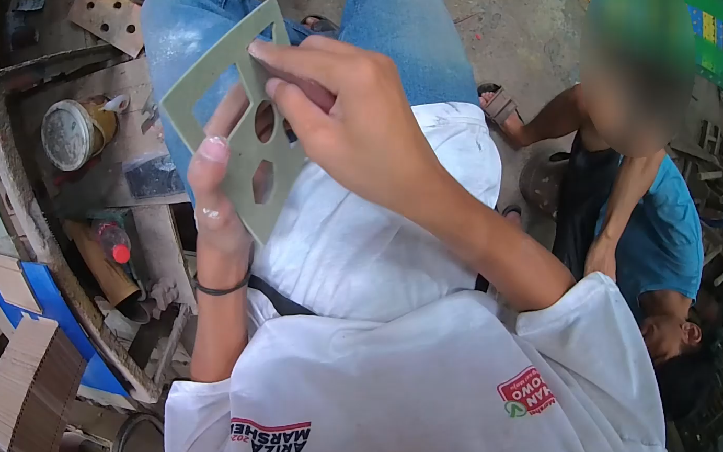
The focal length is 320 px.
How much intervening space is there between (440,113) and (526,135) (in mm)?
681

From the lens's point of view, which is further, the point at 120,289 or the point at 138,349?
the point at 138,349

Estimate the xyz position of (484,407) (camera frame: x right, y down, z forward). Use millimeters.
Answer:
(87, 124, 185)

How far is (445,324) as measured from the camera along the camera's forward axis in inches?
10.37

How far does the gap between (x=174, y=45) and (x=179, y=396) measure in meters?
0.38

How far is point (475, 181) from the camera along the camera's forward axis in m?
0.32

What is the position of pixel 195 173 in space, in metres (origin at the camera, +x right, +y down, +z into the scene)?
(-0.081, -0.026, 0.141)

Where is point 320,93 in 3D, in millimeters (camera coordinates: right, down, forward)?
(-22, -73, 167)

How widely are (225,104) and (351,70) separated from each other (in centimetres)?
9.4

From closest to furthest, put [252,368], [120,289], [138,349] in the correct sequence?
[252,368] → [120,289] → [138,349]

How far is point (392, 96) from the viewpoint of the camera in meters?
0.15

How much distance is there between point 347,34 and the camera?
0.33 m

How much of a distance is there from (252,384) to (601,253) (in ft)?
2.11

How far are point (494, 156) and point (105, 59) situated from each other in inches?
28.03

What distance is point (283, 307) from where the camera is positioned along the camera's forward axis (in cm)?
29.9

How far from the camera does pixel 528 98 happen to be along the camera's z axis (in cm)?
88.4

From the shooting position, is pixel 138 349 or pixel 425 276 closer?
pixel 425 276

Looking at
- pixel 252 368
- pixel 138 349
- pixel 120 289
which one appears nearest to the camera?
pixel 252 368

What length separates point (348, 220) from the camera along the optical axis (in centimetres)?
28.7

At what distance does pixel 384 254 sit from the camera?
282 mm

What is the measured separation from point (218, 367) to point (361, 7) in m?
0.43

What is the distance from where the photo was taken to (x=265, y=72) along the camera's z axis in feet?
0.59
